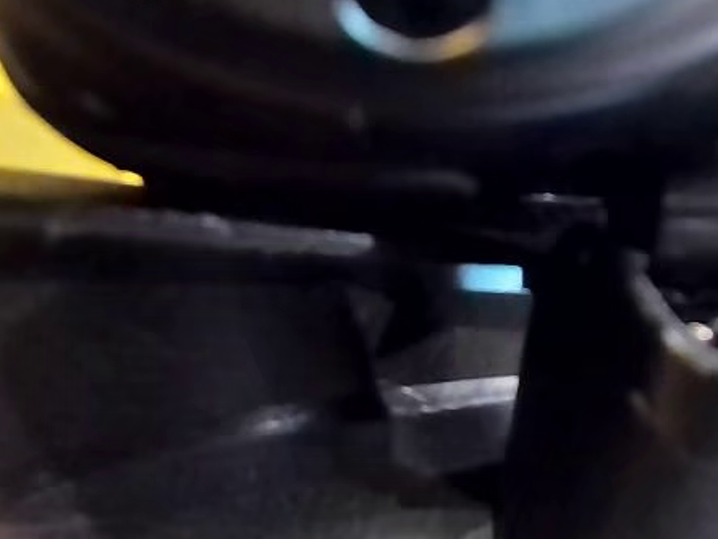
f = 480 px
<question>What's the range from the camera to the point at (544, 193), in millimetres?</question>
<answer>roughly 61mm</answer>
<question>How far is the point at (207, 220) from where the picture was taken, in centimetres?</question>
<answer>roughly 7.4cm</answer>
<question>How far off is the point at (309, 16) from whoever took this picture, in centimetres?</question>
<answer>roughly 5.0cm</answer>
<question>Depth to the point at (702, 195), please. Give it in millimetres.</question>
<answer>roughly 51mm</answer>
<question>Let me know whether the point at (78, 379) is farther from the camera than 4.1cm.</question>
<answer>yes</answer>
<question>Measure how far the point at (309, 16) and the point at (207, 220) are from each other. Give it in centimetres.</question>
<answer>roughly 3.4cm</answer>
